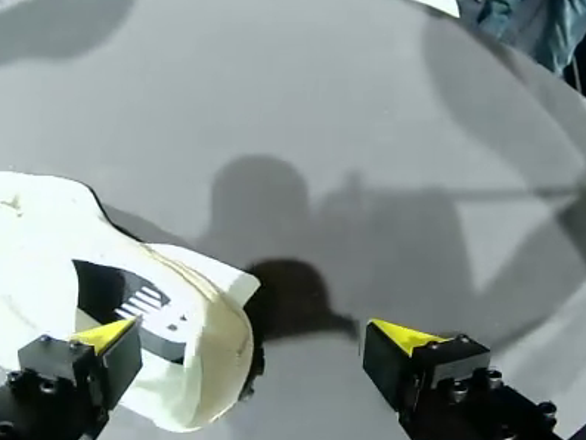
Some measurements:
Under 0.1 meters from the camera, the surface at <272, 55>?
no
Quick check: how far is the surface at <383, 374> from the surface at <189, 179>? Answer in m. A rough figure will do. Number only.
0.18
Distance of the surface at <152, 238> relative to the surface at <272, 55>? Answer in m. A rough figure will do. Number only.
0.17
Straight-line distance, the surface at <61, 117> to the surface at <318, 105>? Answer in m. A rough figure will do. Number only.
0.23
If I'm looking through this camera, how far away is the surface at <61, 117>? Answer in m. A rough figure will do. Number only.
0.21
How far back from the lens is the surface at <189, 179>? Answer in m. A rough figure will do. Number only.
0.22
How far does the surface at <383, 374> lie from the point of view of this shot? Answer in m. A rough figure will do. Number only.
0.10
